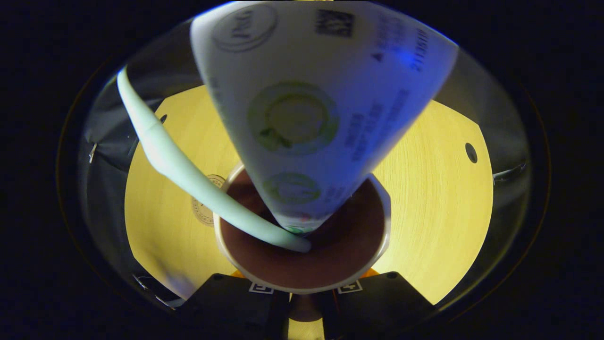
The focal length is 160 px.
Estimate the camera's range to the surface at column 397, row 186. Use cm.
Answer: 19.2cm
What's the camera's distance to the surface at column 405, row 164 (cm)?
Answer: 19.9cm
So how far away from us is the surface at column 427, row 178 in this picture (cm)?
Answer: 18.9cm
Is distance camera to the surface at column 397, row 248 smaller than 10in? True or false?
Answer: true
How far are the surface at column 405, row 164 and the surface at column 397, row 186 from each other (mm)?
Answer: 45mm
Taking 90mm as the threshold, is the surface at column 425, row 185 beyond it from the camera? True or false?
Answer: true
